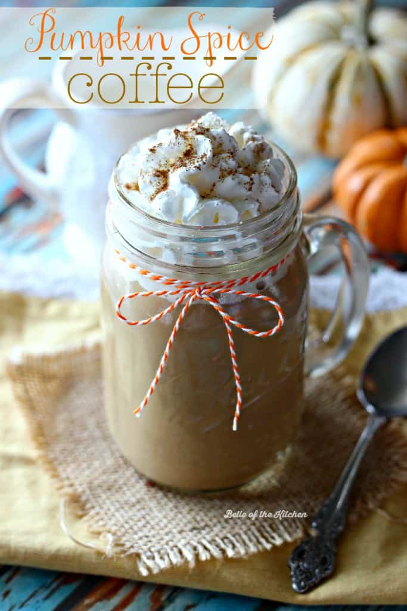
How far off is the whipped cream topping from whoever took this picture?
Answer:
16.6 inches.
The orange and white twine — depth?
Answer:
16.7 inches.
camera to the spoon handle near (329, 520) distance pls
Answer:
18.5 inches.
